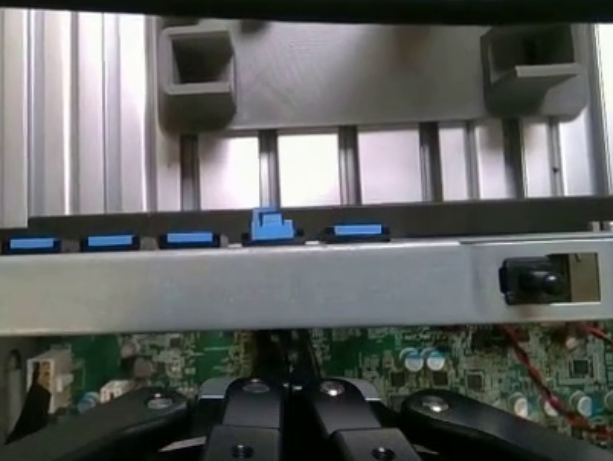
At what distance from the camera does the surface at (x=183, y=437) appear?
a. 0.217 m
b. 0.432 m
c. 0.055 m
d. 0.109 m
d

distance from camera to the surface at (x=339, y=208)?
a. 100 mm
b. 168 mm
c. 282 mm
c

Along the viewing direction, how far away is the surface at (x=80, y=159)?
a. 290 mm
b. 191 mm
a

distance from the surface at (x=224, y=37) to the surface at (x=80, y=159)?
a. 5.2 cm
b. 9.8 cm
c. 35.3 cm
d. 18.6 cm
b

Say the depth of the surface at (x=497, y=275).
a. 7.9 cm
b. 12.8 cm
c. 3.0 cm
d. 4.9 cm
b

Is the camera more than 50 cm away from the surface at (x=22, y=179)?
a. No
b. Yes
a

